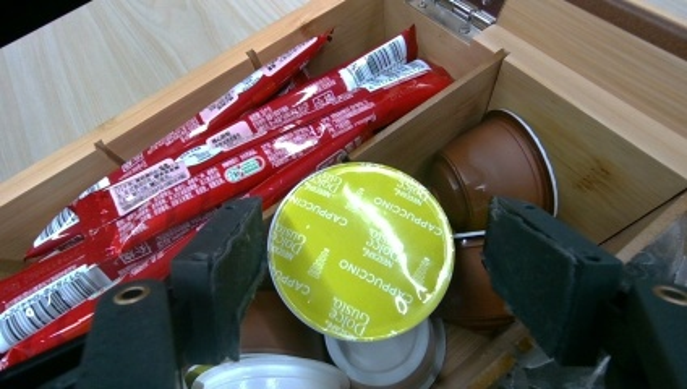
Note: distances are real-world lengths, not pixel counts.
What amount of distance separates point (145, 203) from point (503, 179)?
0.398ft

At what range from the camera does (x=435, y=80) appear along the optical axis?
145 mm

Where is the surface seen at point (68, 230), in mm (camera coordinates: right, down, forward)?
(-103, 14, 131)

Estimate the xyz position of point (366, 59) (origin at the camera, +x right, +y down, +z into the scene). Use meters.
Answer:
(0.010, -0.056, 0.147)

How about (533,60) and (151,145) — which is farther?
(151,145)

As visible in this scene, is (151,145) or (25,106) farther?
(25,106)

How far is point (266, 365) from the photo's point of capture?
10.4cm

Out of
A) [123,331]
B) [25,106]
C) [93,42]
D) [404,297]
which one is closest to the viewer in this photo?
[123,331]

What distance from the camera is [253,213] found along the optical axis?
0.277 feet

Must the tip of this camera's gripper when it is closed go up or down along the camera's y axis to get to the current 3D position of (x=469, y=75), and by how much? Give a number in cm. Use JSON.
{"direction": "up", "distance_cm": 4.8}

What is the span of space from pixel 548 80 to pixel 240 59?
11.6 centimetres

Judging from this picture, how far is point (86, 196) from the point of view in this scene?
117 mm

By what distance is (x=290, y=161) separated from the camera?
0.395 ft

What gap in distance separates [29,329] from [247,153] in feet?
0.28

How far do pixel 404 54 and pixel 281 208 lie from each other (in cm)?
9.2

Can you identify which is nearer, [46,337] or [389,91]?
[46,337]

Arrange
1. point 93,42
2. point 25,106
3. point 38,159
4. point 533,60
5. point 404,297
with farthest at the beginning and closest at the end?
point 93,42 → point 25,106 → point 38,159 → point 533,60 → point 404,297

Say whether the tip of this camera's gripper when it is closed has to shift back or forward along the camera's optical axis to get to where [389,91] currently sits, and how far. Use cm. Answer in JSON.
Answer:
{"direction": "forward", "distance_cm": 2.6}

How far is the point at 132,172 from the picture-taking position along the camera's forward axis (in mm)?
134

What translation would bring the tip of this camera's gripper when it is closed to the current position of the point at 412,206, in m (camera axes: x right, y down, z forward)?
(0.012, -0.003, -0.006)

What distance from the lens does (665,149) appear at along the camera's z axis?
10.0 centimetres

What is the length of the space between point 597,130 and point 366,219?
0.254 ft

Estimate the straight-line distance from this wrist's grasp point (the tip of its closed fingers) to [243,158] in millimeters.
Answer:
47

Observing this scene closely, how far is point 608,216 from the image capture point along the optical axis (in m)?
0.12

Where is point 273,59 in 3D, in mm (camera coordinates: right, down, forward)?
(-30, -58, 151)

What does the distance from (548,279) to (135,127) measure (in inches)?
5.74

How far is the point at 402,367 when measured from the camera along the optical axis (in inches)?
4.59
